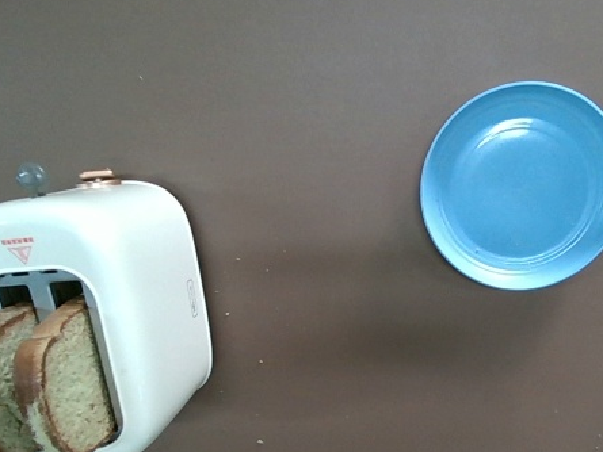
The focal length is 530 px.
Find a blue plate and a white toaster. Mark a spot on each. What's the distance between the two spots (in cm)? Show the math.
Blue plate: pixel (525, 182), depth ~ 51.9 cm
White toaster: pixel (109, 241), depth ~ 39.4 cm
Offset in the image plane ~ 35.5 cm
Depth offset = 51.9 - 39.4 = 12.5 cm
Straight-line distance = sqrt(offset in the image plane**2 + depth offset**2) = sqrt(35.5**2 + 12.5**2) = 37.6 cm
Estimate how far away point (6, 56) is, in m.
0.501
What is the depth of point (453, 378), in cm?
58.3
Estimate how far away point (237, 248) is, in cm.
54.7
